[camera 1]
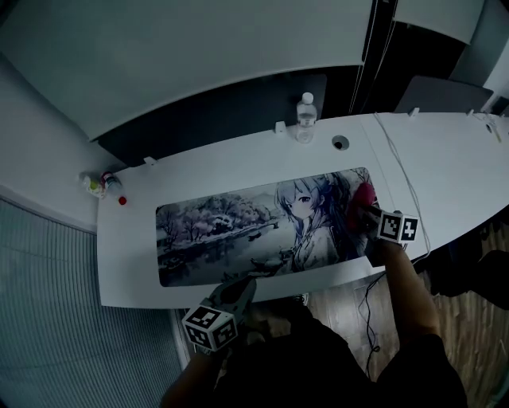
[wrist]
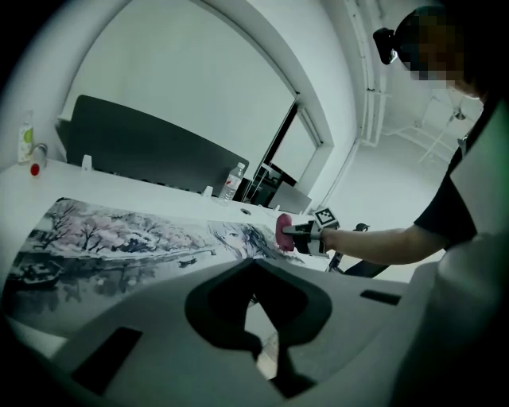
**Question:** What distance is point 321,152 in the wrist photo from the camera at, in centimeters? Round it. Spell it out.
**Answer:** one hundred forty-five centimetres

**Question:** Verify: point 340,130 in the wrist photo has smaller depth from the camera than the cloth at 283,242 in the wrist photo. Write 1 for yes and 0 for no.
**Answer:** 0

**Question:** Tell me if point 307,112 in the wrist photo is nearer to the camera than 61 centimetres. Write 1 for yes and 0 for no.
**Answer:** 0

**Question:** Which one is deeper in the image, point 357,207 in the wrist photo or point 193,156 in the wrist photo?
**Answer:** point 357,207 in the wrist photo

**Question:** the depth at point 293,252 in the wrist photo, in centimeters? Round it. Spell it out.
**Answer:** fifty centimetres

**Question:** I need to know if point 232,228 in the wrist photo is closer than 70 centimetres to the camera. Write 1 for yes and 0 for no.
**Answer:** 1

